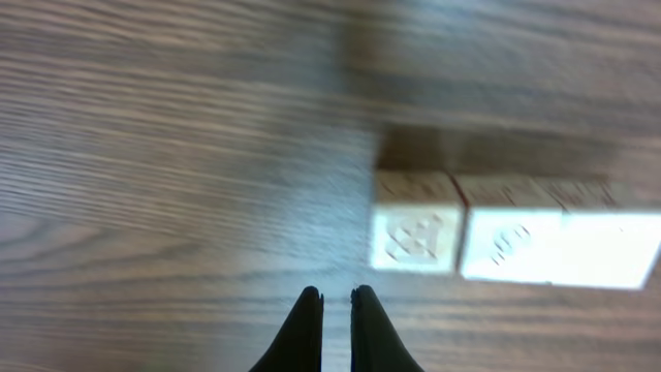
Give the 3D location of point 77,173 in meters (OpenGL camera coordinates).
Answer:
(-0.121, 0.007, -0.158)

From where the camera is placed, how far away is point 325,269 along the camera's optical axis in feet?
0.543

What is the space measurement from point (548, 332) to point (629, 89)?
0.119 m

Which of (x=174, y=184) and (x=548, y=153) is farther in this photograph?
(x=174, y=184)

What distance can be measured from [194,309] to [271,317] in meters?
0.044

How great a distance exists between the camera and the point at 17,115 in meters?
0.148

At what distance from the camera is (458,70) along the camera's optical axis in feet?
0.398

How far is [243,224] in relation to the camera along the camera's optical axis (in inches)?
6.29

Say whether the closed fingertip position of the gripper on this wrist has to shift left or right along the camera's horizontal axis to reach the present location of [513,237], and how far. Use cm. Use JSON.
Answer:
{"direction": "right", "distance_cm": 6.3}

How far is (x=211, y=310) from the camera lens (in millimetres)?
186

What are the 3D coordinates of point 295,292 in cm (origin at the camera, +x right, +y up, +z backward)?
(-1.9, -5.5, -17.4)

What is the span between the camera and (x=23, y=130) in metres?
0.151

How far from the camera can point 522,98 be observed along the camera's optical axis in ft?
0.403

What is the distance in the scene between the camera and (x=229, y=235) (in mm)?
163

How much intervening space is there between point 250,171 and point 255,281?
2.45 inches

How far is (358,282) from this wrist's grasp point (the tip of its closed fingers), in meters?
0.074

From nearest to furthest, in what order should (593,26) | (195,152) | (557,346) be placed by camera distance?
(593,26)
(195,152)
(557,346)

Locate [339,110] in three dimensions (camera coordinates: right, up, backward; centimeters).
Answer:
(0.3, 3.0, -13.2)

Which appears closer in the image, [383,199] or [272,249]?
[383,199]

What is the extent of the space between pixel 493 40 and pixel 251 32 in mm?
86

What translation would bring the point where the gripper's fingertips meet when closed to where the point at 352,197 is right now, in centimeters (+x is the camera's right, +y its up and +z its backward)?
(1.0, 2.9, -5.2)

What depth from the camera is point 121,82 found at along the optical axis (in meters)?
0.137

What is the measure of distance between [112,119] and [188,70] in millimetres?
44

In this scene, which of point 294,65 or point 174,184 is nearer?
point 294,65

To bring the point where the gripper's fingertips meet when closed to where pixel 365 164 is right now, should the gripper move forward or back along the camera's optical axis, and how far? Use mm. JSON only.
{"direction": "forward", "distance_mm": 45}

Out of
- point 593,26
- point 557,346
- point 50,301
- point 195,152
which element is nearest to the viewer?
point 593,26
